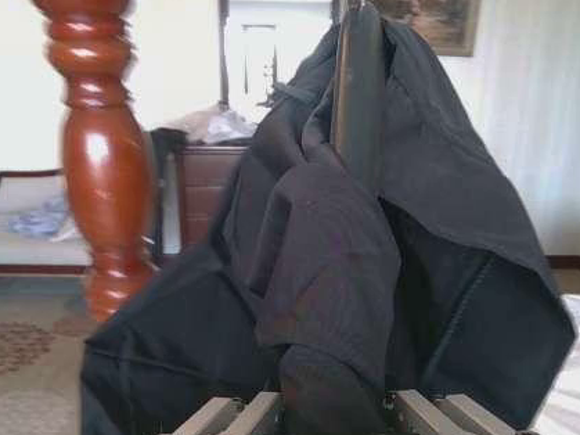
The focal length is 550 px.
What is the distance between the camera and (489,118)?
11.797 feet

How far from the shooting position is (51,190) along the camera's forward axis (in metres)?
3.441

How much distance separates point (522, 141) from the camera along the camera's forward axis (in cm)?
363.7

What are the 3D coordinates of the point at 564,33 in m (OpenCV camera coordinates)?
(1.719, -1.145, 3.476)

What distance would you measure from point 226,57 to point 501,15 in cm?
171.5

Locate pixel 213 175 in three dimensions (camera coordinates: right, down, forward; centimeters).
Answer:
(-43.2, -23.5, 314.9)

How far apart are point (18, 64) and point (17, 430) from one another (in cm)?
233.6

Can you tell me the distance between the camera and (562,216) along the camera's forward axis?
3771mm

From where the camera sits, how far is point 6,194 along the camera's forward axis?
3.499m

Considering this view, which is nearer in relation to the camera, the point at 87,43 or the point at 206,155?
the point at 87,43

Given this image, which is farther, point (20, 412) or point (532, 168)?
point (532, 168)

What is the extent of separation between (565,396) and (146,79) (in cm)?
301.1

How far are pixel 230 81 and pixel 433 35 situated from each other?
1.280m

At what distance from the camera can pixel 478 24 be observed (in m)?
3.445

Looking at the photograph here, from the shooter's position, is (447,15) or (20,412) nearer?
(20,412)

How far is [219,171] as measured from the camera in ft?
10.246

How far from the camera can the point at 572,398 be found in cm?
116.5

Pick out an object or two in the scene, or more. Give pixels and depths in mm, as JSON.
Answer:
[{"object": "pole", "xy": [104, 187], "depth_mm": 485}]
